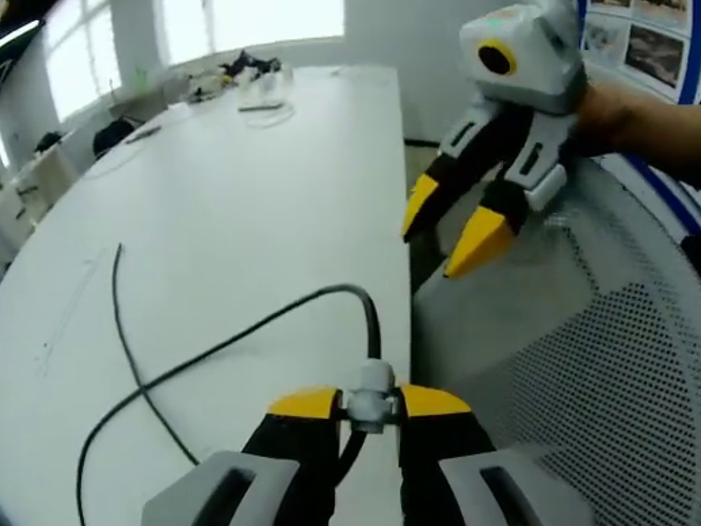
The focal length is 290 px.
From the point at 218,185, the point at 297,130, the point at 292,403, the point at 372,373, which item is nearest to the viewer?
the point at 292,403

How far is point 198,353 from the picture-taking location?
0.947ft

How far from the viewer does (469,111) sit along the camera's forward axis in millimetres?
184

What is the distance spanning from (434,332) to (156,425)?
325 millimetres

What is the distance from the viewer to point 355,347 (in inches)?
11.58

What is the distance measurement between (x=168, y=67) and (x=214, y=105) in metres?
1.475

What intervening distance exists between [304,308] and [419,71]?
209.3 centimetres

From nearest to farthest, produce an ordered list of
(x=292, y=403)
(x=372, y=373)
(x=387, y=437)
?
(x=292, y=403)
(x=372, y=373)
(x=387, y=437)

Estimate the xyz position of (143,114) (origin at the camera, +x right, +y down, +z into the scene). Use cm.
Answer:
(-186.2, -129.1, 179.6)

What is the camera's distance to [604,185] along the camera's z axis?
0.421 feet

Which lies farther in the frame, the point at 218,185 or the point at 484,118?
the point at 218,185

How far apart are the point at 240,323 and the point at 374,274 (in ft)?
0.576

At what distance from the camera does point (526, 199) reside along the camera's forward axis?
14.1 cm

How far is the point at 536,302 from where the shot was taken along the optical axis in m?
0.178

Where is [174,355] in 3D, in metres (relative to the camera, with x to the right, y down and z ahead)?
(-0.211, 0.110, 0.284)

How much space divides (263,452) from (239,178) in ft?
1.837

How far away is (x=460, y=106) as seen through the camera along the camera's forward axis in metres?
1.882

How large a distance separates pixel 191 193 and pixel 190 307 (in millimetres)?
294

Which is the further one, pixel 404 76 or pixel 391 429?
pixel 404 76

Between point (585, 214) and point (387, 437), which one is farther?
point (387, 437)

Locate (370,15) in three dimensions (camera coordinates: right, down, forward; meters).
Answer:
(0.112, -1.720, 1.447)

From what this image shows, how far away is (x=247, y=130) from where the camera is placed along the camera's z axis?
0.725 metres

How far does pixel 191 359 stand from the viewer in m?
0.278
